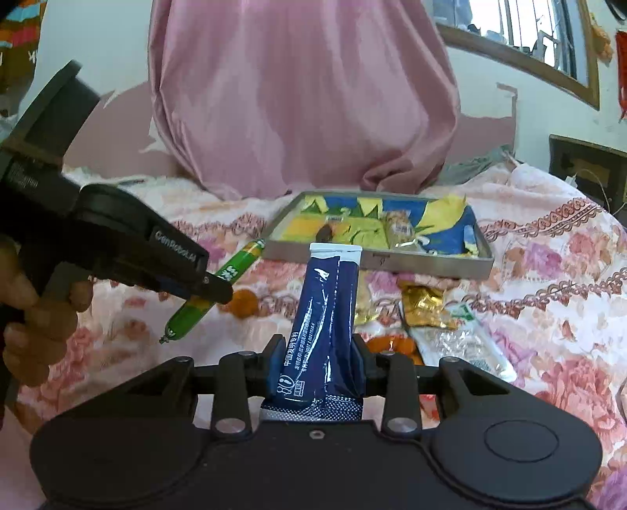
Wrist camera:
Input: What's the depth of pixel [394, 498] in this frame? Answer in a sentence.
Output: It's 37 mm away.
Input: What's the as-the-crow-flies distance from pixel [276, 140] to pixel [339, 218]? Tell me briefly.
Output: About 390 mm.
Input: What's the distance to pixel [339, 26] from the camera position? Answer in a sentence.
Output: Its depth is about 568 mm.
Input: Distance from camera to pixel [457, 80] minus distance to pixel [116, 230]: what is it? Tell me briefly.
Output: 627 mm more distance.
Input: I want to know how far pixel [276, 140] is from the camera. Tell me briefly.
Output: Somewhere near 789 mm.
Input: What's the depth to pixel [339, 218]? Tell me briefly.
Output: Around 567 mm.
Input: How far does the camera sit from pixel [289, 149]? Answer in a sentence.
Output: It's about 792 mm away.
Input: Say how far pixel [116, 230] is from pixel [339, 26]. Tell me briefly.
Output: Roughly 787 mm.
